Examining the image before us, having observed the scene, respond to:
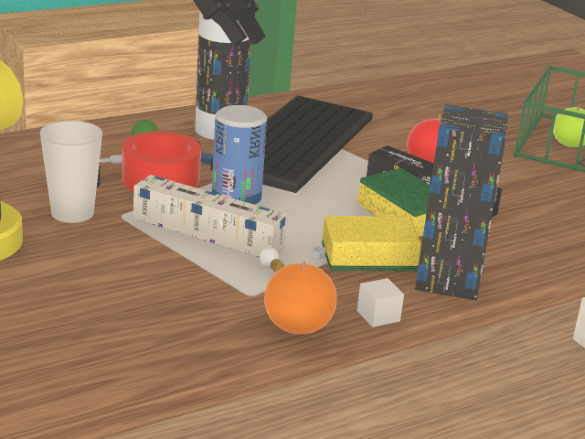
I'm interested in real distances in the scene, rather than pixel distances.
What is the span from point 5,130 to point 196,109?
189.4 centimetres

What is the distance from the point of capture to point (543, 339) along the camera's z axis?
2.794 metres

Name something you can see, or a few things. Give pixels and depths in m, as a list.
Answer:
- sponge [370, 243]: 1.321 m
- bulb [271, 259]: 1.310 m

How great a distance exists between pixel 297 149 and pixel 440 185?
0.389m

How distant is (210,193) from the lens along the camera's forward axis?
54.42 inches

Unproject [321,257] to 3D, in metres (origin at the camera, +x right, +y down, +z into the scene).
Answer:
(0.035, 0.046, 1.355)

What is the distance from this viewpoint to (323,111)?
1732mm

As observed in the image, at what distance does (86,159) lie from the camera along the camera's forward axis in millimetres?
1348

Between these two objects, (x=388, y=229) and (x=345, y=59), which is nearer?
(x=388, y=229)

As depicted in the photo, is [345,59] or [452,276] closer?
[452,276]

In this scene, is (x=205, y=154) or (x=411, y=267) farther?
(x=205, y=154)

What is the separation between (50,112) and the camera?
3.232 m

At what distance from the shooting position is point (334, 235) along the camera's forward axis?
4.360ft

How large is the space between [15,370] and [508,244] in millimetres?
645

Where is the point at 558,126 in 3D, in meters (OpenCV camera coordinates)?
(0.405, -0.141, 1.702)

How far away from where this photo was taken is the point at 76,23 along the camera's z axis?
3.328m

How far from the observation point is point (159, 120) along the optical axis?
5.561 ft

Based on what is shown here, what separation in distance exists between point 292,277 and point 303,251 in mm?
191
